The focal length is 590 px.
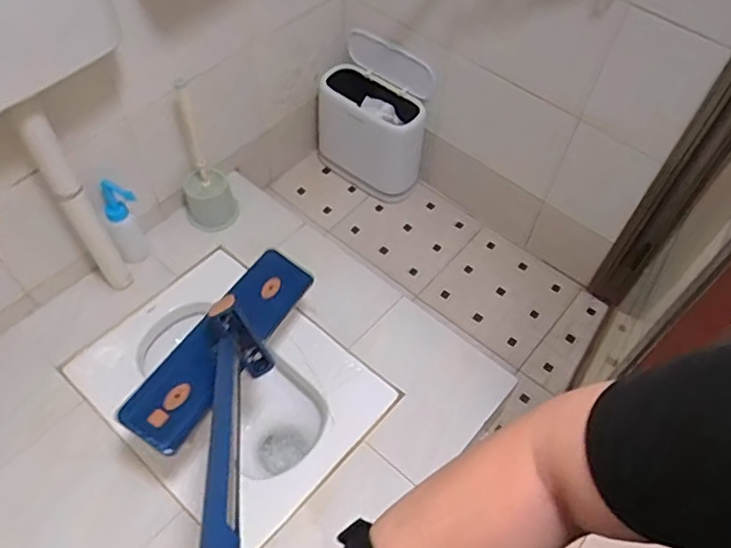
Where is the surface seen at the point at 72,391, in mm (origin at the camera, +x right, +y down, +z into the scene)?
(-566, 228, 1150)

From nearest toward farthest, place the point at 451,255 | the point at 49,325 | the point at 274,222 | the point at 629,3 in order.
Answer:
the point at 629,3
the point at 49,325
the point at 274,222
the point at 451,255

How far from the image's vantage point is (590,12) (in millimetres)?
1122

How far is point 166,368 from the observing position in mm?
950

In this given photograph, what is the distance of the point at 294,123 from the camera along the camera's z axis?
1.645 m

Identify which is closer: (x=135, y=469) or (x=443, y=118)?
(x=135, y=469)

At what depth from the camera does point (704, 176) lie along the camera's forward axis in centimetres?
107.7

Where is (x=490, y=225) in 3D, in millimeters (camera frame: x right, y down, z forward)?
(335, -131, 1590)

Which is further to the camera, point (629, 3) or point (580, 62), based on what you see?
point (580, 62)

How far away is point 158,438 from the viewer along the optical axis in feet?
2.856

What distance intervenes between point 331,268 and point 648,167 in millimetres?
702

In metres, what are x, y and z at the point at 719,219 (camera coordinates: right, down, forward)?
(0.691, -0.106, 1.162)

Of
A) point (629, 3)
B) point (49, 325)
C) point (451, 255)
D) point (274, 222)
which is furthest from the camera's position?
point (451, 255)

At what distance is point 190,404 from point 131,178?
0.609 metres

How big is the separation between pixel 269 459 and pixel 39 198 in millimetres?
679

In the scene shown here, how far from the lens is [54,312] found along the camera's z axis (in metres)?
1.241

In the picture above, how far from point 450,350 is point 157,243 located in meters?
0.696

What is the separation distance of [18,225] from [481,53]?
102.1 centimetres

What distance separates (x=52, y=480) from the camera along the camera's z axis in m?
1.051

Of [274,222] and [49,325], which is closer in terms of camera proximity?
[49,325]

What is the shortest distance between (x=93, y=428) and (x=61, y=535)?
0.601 feet

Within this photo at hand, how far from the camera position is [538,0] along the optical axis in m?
1.166

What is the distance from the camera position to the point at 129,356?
1.229 meters
